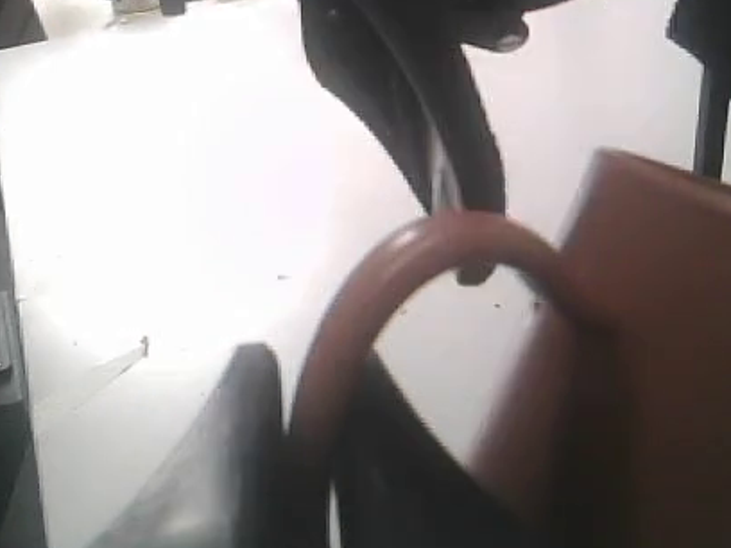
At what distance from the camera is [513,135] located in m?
0.76

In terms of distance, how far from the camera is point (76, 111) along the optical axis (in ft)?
2.88

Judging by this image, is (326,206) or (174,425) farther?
(326,206)

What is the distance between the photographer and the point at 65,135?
2.699 ft

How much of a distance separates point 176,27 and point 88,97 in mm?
249

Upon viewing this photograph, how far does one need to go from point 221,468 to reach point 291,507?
13 millimetres

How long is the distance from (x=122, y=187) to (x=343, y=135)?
7.87 inches

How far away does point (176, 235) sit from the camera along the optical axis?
641 millimetres

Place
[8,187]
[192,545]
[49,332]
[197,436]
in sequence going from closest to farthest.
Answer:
1. [192,545]
2. [197,436]
3. [49,332]
4. [8,187]

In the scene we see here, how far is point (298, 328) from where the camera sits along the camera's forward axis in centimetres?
53.4

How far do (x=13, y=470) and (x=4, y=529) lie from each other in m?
0.03

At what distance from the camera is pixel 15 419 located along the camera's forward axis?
1.530 feet

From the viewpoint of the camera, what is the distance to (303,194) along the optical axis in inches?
26.98

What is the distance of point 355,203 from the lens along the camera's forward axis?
66.9 centimetres

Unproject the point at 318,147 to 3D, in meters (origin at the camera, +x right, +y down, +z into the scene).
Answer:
(-0.041, -0.109, 0.759)

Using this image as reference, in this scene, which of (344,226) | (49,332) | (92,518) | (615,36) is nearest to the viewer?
(92,518)

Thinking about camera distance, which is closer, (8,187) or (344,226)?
(344,226)

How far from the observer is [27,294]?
1.916ft

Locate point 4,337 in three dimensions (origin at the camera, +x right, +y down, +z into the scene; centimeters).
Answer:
(-21.2, 3.8, 51.1)

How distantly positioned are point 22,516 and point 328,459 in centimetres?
37.6

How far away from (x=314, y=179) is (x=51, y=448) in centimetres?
32.1

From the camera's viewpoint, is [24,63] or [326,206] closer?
[326,206]

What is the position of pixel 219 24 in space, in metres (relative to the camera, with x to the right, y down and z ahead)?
(-0.189, -0.325, 1.117)
